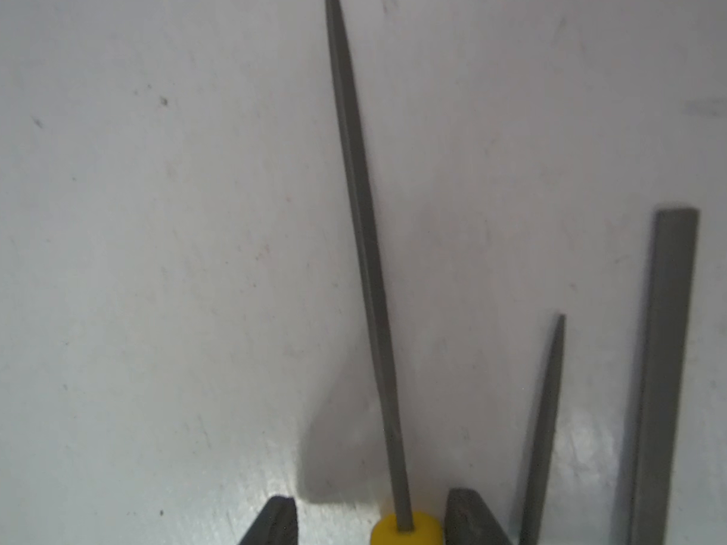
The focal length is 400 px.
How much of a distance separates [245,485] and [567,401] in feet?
0.254

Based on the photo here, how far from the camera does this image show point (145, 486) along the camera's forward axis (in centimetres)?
10.3

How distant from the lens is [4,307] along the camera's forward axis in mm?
100

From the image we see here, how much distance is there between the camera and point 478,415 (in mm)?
91

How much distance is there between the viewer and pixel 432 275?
0.291ft

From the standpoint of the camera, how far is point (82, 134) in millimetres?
92

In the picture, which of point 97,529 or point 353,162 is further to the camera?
point 97,529

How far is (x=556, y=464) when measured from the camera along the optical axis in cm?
9.1

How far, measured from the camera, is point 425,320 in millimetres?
90

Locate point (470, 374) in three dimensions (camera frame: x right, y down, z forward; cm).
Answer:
(2.3, 2.1, 9.0)

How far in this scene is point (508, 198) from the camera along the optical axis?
0.280 feet

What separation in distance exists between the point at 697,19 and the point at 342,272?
0.259ft

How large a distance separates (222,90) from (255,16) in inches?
0.63

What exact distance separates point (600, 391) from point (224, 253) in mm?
86

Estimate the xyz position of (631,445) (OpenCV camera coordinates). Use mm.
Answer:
(55, 34, 89)

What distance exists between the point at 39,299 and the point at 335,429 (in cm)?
8.4

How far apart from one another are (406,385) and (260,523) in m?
0.041

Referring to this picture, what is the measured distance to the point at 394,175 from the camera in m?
0.087

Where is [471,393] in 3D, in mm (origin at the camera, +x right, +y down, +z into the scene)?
(23, 25, 91)
